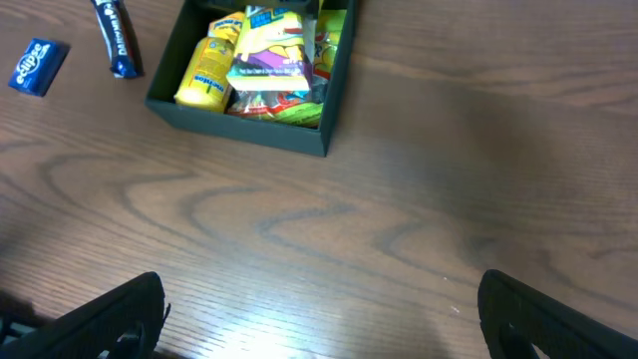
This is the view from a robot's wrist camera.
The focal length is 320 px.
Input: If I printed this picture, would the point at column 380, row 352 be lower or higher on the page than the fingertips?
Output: Lower
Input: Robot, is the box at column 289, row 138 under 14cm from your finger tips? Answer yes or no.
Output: No
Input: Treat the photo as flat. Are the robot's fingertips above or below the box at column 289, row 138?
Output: Below
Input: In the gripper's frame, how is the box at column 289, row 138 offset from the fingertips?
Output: Left by 3.1cm; down by 3.6cm; forward by 26.8cm
